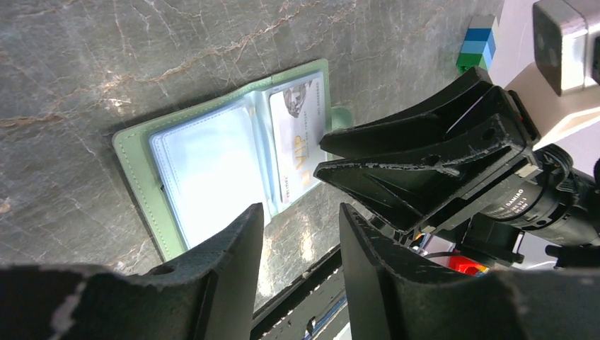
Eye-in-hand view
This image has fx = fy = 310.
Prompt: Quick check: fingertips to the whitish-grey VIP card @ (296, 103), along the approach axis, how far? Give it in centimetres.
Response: 9 centimetres.

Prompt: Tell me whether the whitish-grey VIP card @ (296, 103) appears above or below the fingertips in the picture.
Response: Above.

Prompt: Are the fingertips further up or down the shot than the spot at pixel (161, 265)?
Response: Up.

